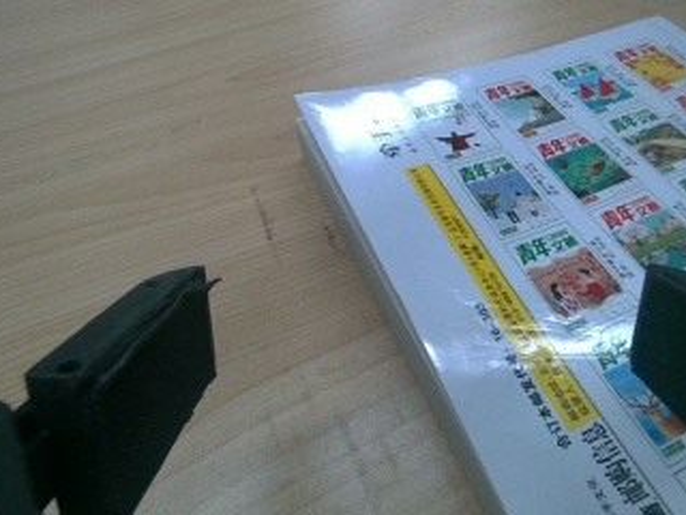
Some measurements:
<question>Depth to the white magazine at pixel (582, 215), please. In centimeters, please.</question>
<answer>14.6 cm</answer>
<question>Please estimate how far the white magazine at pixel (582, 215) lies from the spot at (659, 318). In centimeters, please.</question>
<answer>7.2 cm</answer>
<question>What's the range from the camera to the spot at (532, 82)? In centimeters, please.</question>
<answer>18.7 cm</answer>
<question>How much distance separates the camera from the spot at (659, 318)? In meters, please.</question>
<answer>0.082 m</answer>
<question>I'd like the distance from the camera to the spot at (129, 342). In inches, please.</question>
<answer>2.7 in</answer>
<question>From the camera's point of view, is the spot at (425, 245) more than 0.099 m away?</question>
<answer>yes</answer>
